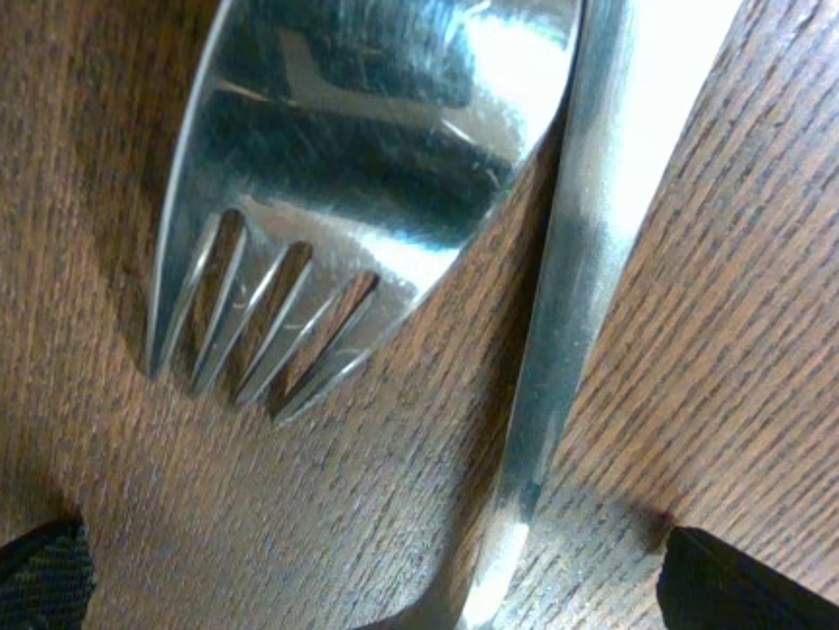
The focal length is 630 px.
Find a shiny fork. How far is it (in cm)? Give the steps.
Position in the image: (372, 103)
Endpoints: (183, 124), (489, 218)
Apparent size = sqrt((489 - 183)^2 + (218 - 124)^2) = 320 px
Actual size: about 3.1 cm
Depth = focal length * actual size / apparent size = 630 * 3.1 / 320 = 6.1 cm
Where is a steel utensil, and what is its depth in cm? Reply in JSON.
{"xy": [657, 18], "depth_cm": 6.1}
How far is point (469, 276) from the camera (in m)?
0.075
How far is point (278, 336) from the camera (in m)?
0.075
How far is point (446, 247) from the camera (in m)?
0.065
